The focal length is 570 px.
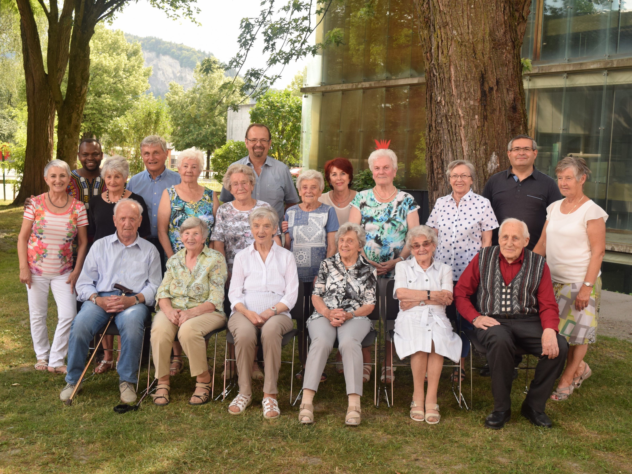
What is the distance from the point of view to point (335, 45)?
502 inches

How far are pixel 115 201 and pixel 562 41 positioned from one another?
9.53 m

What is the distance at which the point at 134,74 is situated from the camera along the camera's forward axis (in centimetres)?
4419

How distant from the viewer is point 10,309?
22.0 ft

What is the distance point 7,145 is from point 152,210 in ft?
77.5

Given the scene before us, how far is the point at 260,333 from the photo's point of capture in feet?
13.9

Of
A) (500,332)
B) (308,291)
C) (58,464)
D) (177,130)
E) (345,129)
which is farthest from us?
(177,130)

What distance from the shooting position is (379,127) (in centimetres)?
1394

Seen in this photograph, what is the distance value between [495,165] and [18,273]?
731cm

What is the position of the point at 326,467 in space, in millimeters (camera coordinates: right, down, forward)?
(61, 1335, 3289)

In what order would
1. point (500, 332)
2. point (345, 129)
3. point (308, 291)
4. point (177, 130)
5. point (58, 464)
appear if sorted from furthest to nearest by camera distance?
point (177, 130), point (345, 129), point (308, 291), point (500, 332), point (58, 464)

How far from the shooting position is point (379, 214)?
458 centimetres

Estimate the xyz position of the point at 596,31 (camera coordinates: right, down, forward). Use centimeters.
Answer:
(511, -374, 1034)

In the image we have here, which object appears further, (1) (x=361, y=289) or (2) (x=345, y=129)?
(2) (x=345, y=129)

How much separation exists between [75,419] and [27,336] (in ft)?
7.37

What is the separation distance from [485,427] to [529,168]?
2089 millimetres

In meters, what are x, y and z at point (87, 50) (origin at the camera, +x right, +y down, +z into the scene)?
(-5.83, -4.76, 14.50)

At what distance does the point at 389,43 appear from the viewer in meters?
13.6

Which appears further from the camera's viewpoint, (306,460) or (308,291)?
(308,291)

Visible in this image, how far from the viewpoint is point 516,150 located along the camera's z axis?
4.56 metres

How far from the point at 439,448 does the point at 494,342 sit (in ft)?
2.73

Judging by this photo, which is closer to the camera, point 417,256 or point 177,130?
point 417,256

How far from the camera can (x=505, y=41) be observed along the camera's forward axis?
5062 millimetres
